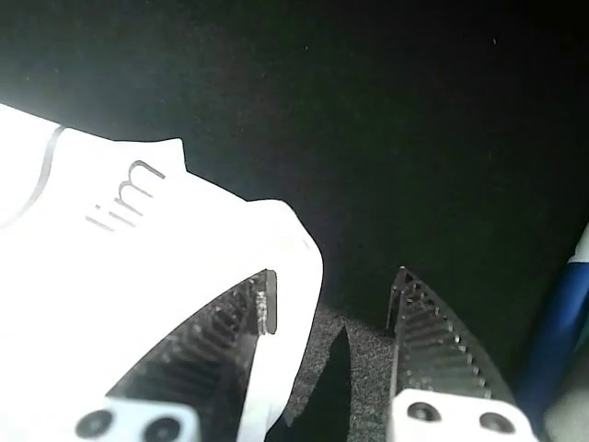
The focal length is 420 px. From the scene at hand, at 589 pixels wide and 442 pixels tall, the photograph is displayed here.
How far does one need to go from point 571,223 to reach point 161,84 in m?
0.207

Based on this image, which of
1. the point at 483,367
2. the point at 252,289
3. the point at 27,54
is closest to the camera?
the point at 483,367

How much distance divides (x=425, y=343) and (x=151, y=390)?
0.061 metres

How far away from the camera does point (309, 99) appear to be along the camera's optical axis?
19.7 centimetres

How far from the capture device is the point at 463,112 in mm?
200

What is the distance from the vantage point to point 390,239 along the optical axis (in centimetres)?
20.1

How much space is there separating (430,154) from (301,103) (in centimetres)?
6.6

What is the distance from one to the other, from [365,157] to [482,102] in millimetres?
62

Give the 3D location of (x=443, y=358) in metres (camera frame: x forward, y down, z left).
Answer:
(0.093, 0.032, -0.034)

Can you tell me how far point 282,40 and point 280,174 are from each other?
62mm

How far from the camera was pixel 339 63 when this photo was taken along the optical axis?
0.646ft

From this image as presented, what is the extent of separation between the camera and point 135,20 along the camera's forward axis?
0.193 meters

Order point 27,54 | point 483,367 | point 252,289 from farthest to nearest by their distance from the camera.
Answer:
point 27,54, point 252,289, point 483,367

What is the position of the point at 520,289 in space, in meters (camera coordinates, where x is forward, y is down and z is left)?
(0.204, 0.036, -0.112)

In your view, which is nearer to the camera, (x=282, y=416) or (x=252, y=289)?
(x=252, y=289)

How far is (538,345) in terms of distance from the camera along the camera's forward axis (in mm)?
203

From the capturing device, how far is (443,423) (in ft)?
0.238

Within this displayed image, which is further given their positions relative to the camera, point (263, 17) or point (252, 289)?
point (263, 17)

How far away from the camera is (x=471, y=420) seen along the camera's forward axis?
2.88 inches

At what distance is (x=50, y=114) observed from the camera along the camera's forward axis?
0.194 meters

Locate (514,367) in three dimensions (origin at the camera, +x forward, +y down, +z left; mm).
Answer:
(205, 74, -110)

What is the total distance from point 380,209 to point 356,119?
44mm
